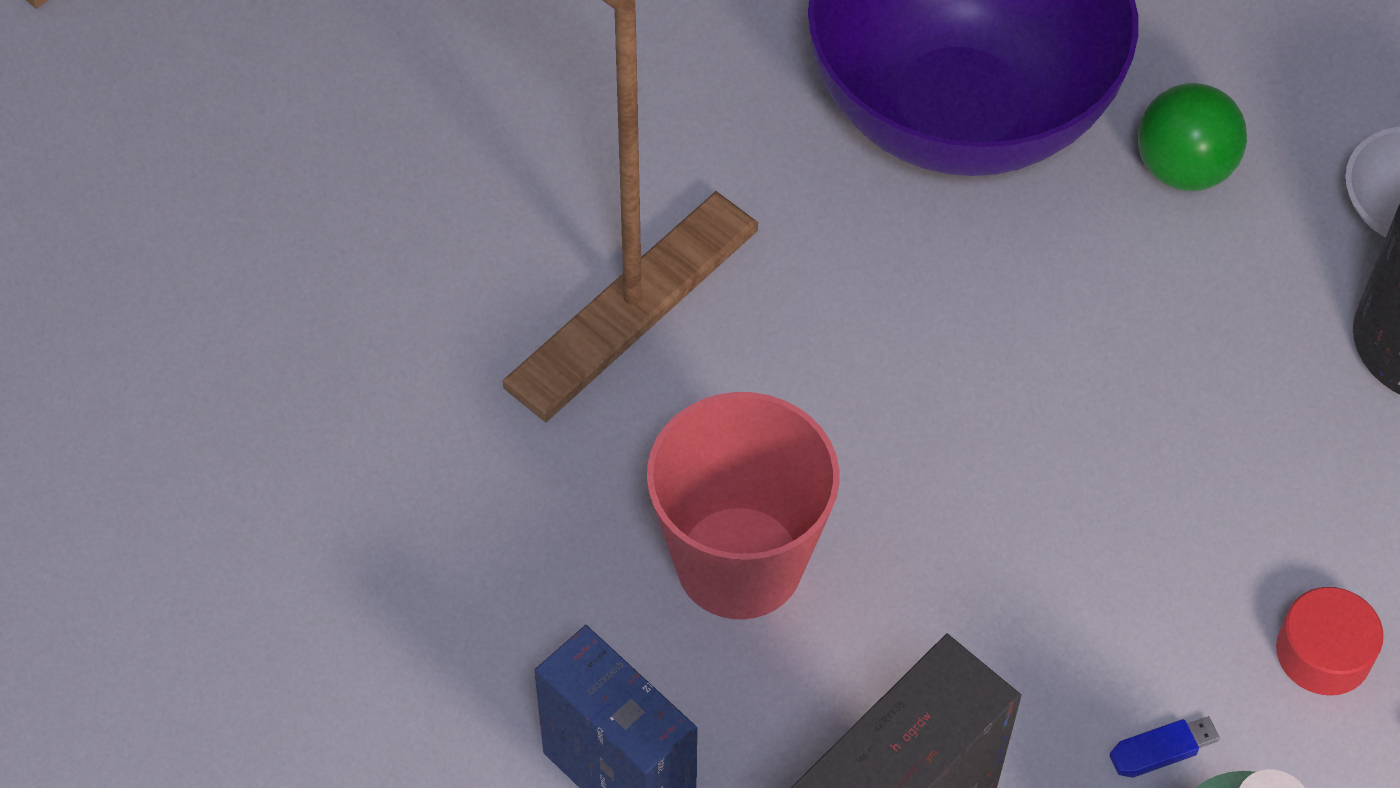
### The spot at column 569, row 174 is how far from the camera?
1) 2.82 m
2) 1.40 m
3) 0.70 m
2

### What's the depth of the ball near column 1192, row 137 in this frame?
1) 0.77 m
2) 1.35 m
3) 2.39 m
4) 4.23 m
2

### From the camera, how far is the cup near column 742, row 499?
1) 0.71 m
2) 1.29 m
2

### I need to know which is nearer the camera, the spot at column 681, row 552 or the spot at column 837, row 776.
1) the spot at column 837, row 776
2) the spot at column 681, row 552
1

### Is the cylinder near column 1329, row 641 less than 0.5 m from the camera?
1) No
2) Yes
1

### What's the distance from my viewpoint to the box near column 611, row 721?
1) 1.87 m
2) 3.07 m
3) 0.69 m
4) 1.13 m
4

### How much distance separates the camera from the spot at column 963, row 171?
1) 1.35 m
2) 0.68 m
3) 0.34 m
1

### Find the depth of the spot at column 903, row 142.
1) 0.23 m
2) 0.74 m
3) 0.41 m
4) 1.34 m
4

